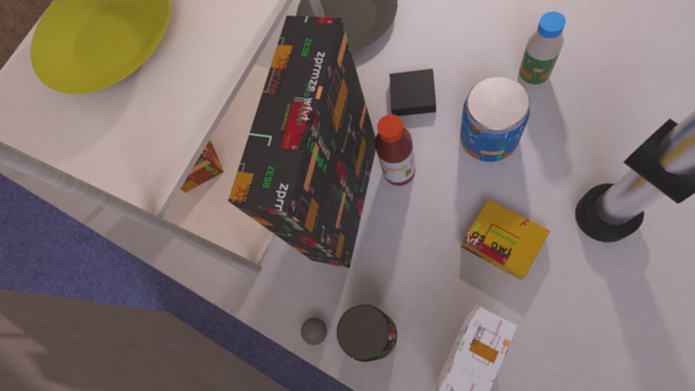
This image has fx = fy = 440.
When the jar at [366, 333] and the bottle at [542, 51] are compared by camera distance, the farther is the bottle.
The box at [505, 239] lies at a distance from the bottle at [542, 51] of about 0.25 meters.
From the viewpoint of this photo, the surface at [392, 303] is 0.58 meters away.
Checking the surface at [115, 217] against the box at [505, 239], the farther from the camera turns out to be the surface at [115, 217].
